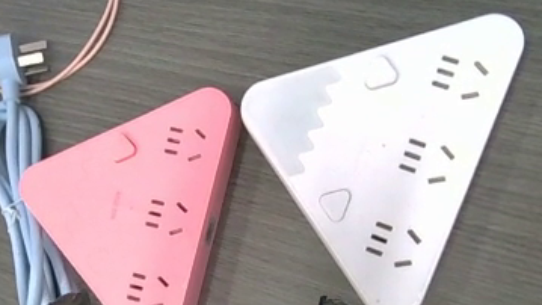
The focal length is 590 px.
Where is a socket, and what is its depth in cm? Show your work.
Pixel: (375, 136)
Edge pixels: (375, 49), (437, 262)
Apparent span = sqrt((437 - 375)**2 + (262 - 49)**2) = 222 px
Physical span ~ 10.5 cm
Distance = focal length * physical span / apparent span = 590 * 10.5 / 222 = 27.9 cm
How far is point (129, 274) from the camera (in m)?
0.33
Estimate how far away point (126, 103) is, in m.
0.38
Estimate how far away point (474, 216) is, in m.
0.29
